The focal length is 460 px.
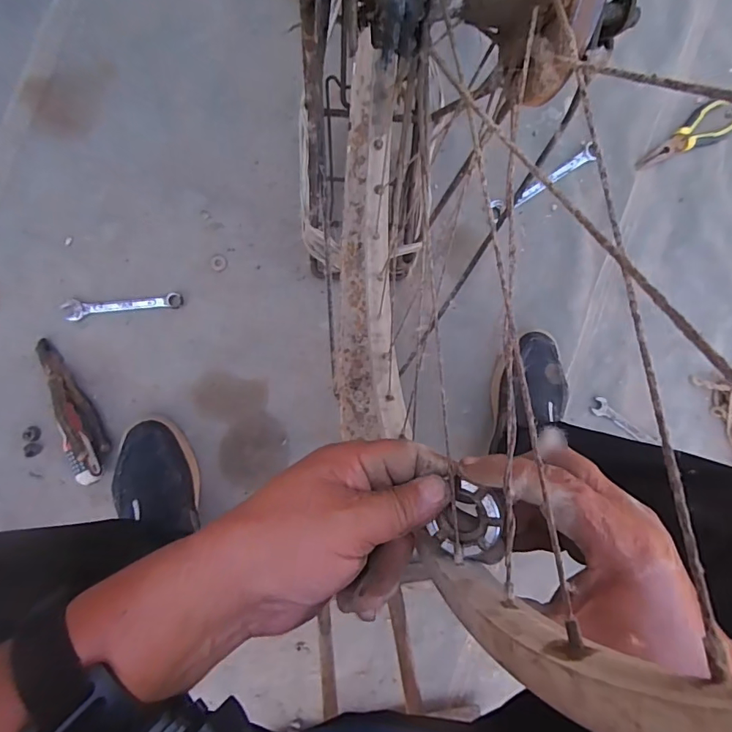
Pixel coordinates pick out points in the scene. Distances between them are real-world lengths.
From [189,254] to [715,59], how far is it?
0.832m

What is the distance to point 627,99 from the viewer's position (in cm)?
66.6

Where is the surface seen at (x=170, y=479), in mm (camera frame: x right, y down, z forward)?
(-242, 141, 572)

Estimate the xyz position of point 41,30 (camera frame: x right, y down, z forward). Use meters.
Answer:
(-0.391, -0.404, 0.555)

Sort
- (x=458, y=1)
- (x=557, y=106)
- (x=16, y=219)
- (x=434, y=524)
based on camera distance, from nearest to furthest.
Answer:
(x=458, y=1)
(x=434, y=524)
(x=16, y=219)
(x=557, y=106)

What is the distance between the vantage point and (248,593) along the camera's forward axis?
0.203 m

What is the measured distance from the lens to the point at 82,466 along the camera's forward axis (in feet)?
1.899

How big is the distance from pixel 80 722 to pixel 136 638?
3.0 centimetres

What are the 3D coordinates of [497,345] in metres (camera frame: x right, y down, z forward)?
(0.188, -0.030, 0.661)

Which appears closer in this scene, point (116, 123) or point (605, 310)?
point (116, 123)

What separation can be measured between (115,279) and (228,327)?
0.512 feet

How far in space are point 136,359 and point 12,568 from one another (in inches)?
11.07

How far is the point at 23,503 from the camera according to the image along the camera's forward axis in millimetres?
593

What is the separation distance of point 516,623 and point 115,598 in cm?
16.5

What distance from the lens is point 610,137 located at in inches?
26.54

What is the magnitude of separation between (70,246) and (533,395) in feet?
2.069

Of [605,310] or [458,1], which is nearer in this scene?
[458,1]

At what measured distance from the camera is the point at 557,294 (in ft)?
2.214

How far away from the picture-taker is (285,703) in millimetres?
664

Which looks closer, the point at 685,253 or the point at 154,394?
the point at 154,394

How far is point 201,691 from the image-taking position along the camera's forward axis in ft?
2.127

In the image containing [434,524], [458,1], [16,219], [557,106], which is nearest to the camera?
[458,1]

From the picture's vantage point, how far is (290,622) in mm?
225
